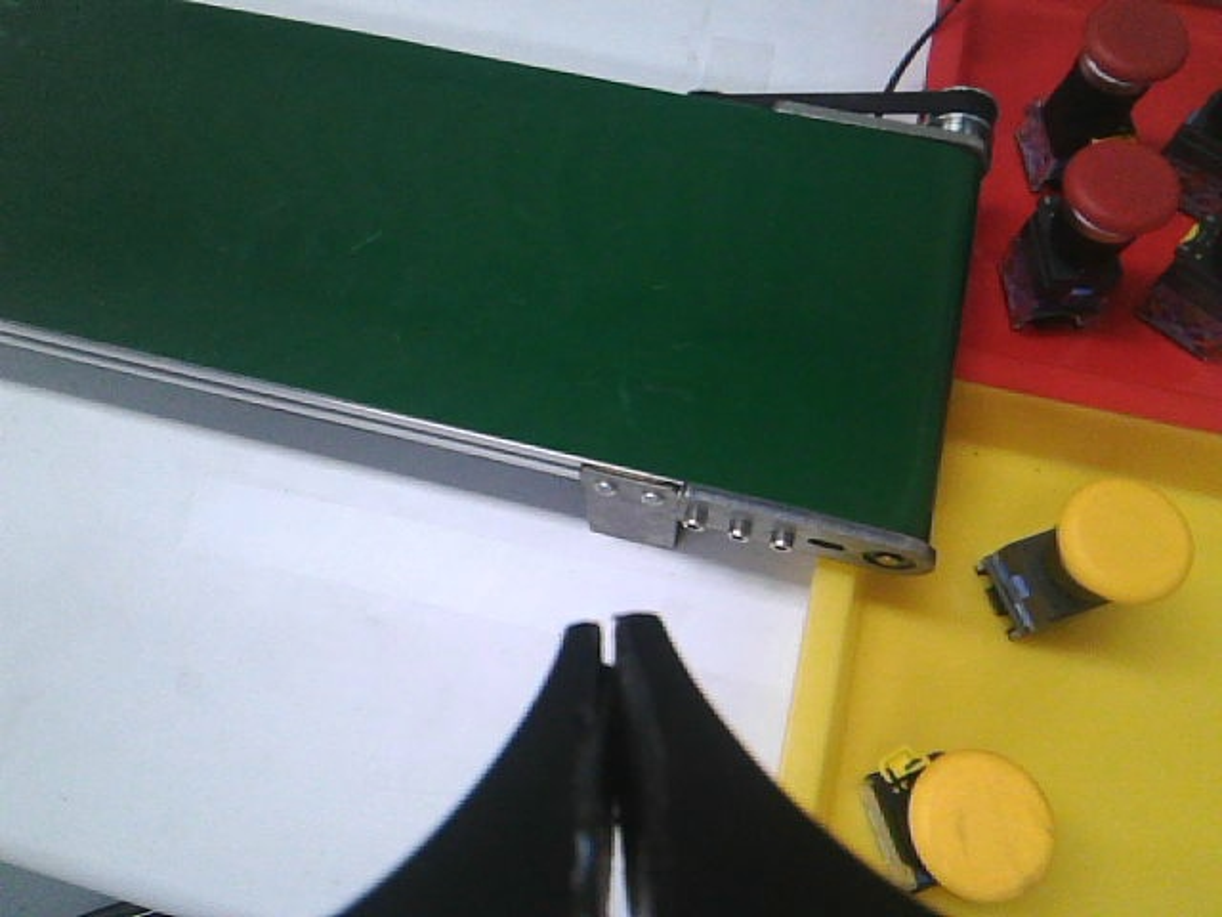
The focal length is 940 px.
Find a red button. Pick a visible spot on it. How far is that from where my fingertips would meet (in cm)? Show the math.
Where the fingertips would meet: pixel (628, 694), depth ~ 11.7 cm
Red button: pixel (1135, 42), depth ~ 34.6 cm
Forward = object depth - fingertip depth = 34.6 - 11.7 = 22.9 cm
Right of the fingertips ~ 19.1 cm
Down from the fingertips ~ -17.6 cm
Distance = sqrt(forward**2 + right**2 + down**2) = sqrt(22.9**2 + 19.1**2 + (-17.6)**2) = 34.6 cm
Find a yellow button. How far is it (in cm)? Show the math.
Position in the image: (978, 812)
Opposite edges: (909, 826), (1051, 826)
Apparent span = 1051 - 909 = 142 px
Real span ~ 3.7 cm
Depth = focal length * real span / apparent span = 940 * 3.7 / 142 = 24.5 cm
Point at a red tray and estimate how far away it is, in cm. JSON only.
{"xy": [1012, 48], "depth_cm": 44.3}
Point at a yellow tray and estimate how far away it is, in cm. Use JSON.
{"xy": [1104, 702], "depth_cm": 33.4}
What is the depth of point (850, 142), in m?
0.342
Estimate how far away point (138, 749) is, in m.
0.340
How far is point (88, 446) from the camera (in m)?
0.384
